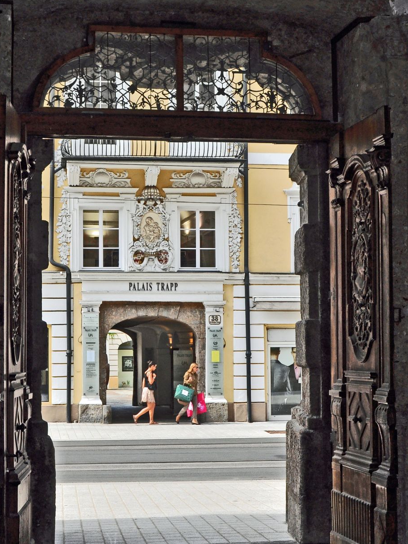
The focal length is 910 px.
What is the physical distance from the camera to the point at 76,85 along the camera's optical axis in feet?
22.8

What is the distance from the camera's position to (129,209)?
21.8 meters

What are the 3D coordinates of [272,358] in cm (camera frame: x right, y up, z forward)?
(167, -212, 2218)

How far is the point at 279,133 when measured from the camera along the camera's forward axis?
23.0 feet

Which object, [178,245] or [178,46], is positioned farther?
[178,245]

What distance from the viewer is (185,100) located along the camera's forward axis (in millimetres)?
7034

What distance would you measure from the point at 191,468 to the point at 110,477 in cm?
157

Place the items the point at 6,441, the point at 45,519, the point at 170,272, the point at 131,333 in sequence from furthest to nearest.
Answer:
the point at 131,333
the point at 170,272
the point at 45,519
the point at 6,441

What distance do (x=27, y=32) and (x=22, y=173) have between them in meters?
1.24

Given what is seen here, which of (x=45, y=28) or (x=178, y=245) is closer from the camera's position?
(x=45, y=28)

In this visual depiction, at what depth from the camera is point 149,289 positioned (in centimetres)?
2171

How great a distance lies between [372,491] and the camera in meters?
6.03

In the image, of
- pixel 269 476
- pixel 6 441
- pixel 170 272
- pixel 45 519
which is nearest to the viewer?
pixel 6 441

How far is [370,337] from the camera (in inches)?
245

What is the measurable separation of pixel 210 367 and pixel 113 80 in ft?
49.8

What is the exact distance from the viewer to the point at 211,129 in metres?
6.92

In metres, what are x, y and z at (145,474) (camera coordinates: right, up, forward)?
(-0.83, -2.87, 12.87)

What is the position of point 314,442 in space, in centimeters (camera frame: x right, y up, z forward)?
(87, -134, 712)

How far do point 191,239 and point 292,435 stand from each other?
14.9 metres

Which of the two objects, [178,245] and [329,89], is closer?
[329,89]

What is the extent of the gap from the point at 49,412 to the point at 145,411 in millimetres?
2303

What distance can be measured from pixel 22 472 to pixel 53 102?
9.09 feet

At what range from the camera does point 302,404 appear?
749cm
